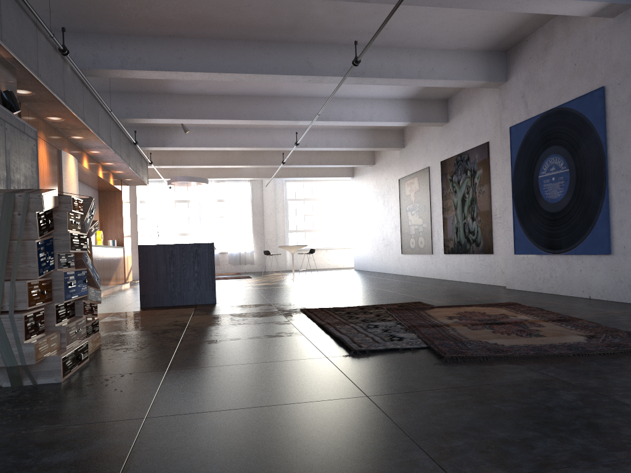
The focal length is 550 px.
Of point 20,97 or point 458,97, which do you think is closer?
point 20,97

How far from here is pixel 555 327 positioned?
15.5 feet

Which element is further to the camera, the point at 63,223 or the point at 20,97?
the point at 20,97

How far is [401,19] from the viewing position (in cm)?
764

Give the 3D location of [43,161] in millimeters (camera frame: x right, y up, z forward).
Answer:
(-4037, 1186, 7457)

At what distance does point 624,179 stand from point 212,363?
5358 millimetres

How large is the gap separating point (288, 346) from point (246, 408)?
1725 millimetres

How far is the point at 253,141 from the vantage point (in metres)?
14.0

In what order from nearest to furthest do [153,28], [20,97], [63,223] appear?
[63,223] < [20,97] < [153,28]

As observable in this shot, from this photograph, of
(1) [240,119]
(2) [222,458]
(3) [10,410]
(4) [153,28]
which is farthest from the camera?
(1) [240,119]

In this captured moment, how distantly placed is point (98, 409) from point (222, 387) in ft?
2.17

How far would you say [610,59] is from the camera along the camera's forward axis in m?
6.72

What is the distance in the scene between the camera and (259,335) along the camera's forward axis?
5.07m

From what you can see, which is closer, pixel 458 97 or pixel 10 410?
pixel 10 410

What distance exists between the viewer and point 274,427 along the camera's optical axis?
2401 mm

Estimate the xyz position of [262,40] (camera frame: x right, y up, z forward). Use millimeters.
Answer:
(-1154, 3131, 8206)

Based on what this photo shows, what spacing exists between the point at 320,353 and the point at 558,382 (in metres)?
1.73

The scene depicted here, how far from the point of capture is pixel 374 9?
7.30 metres

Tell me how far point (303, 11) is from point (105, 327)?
4725 millimetres

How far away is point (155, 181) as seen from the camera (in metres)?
21.5

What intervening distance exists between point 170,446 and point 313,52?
7.29 meters

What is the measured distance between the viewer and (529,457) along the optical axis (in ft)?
6.41

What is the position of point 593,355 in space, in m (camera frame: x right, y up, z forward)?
(1.71, -0.72, 3.67)
